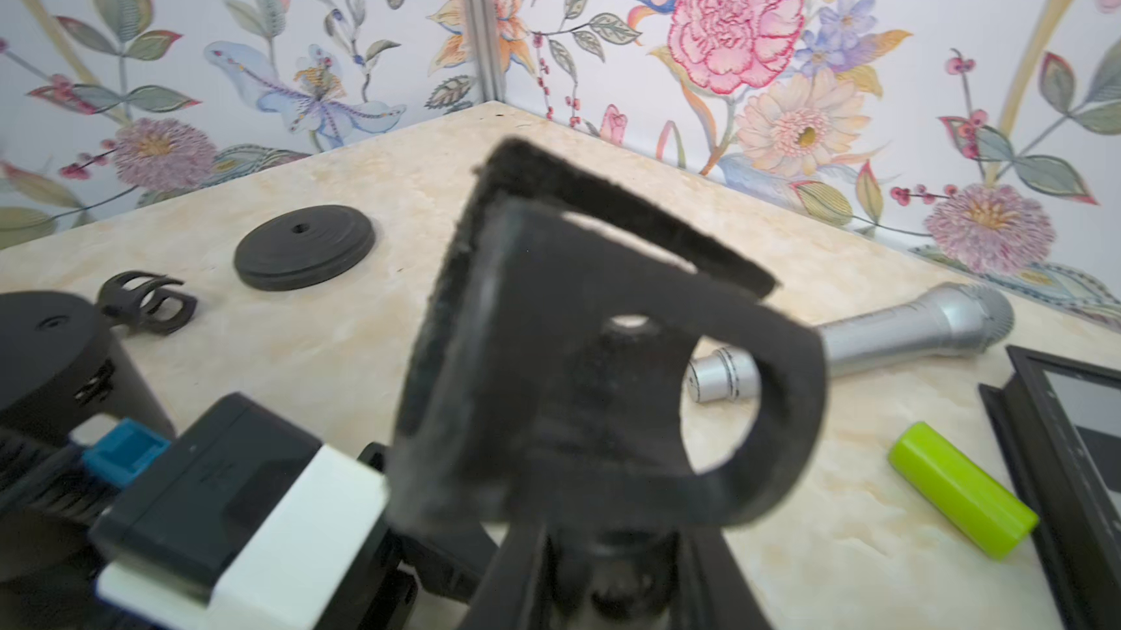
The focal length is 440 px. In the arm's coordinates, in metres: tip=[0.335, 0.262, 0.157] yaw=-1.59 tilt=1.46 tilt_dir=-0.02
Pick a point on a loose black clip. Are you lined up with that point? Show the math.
Loose black clip: at (147, 304)
Where the gripper would land if lowered straight down: (613, 501)
Offset right in the picture ≈ -0.360 m
Offset up in the picture ≈ 0.209 m
Picture right, in the arm's axes = (cos(yaw), sin(yaw)) = (cos(-1.59), sin(-1.59)) = (-0.019, -1.000)
Picture up, in the arm's axes = (-sin(yaw), cos(yaw)) = (1.000, -0.019)
Move = offset right × picture right + offset up × picture up = -0.360 × (-0.019, -1.000) + 0.209 × (1.000, -0.019) = (0.216, 0.356) m
Goal = tip + move = (0.335, 0.262) + (0.216, 0.356) = (0.551, 0.618) m
Distance to move = √(0.216² + 0.356²) = 0.416 m
Lined up (within 0.02 m)? 0.416 ≥ 0.02, so no
